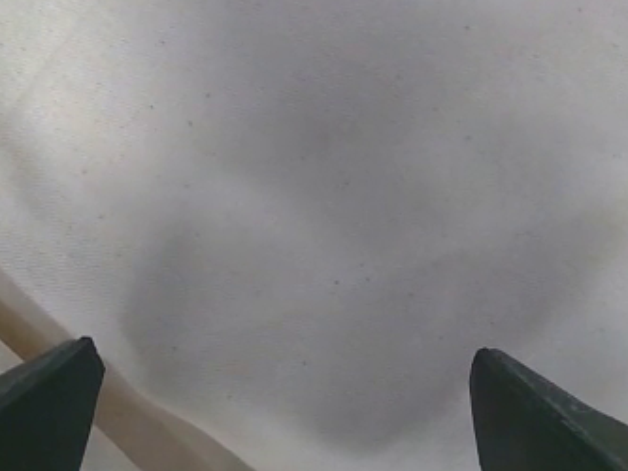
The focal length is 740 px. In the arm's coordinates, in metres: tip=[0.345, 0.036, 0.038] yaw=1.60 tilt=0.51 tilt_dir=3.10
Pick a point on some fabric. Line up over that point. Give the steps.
Fabric: pixel (298, 110)
Spot straight below the gripper: (282, 307)
Error right in the picture ≈ 0.004 m
Error up in the picture ≈ 0.046 m
Picture right, in the arm's axes = (cos(yaw), sin(yaw)) = (cos(1.60), sin(1.60)) = (-0.029, 1.000)
Picture up, in the arm's axes = (-sin(yaw), cos(yaw)) = (-1.000, -0.029)
Move = error right × picture right + error up × picture up = 0.004 × (-0.029, 1.000) + 0.046 × (-1.000, -0.029) = (-0.046, 0.003) m
Target = tip + move = (0.345, 0.036) + (-0.046, 0.003) = (0.299, 0.039) m
Length of the move = √((-0.046)² + 0.003²) = 0.046 m
Lined up before the move (within 0.02 m)? 0.046 ≥ 0.02, so no
